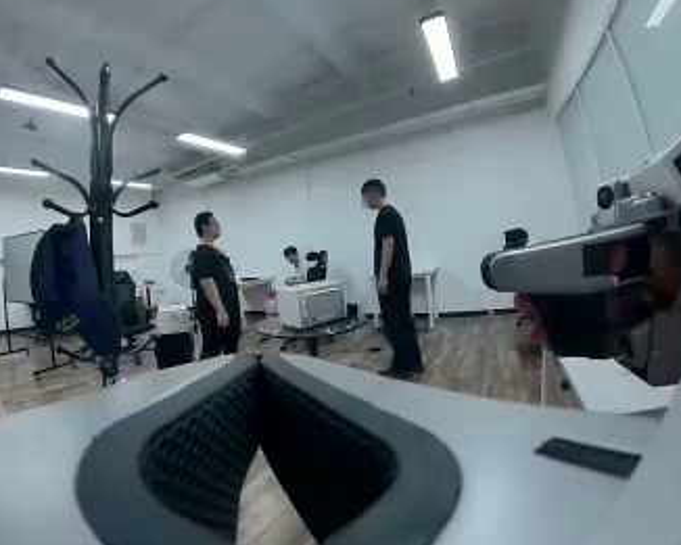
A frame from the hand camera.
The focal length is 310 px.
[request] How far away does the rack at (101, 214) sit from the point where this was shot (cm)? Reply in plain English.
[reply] The camera's distance to the rack at (101, 214) comes out to 54 centimeters.
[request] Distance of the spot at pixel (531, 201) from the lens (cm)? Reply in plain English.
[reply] From the lens, the spot at pixel (531, 201) is about 409 centimeters away.
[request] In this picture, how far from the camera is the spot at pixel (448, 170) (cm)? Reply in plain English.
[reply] The spot at pixel (448, 170) has a depth from the camera of 441 centimeters.
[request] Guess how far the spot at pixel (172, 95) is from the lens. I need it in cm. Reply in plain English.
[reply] From the viewpoint of this photo, the spot at pixel (172, 95) is 342 centimeters away.
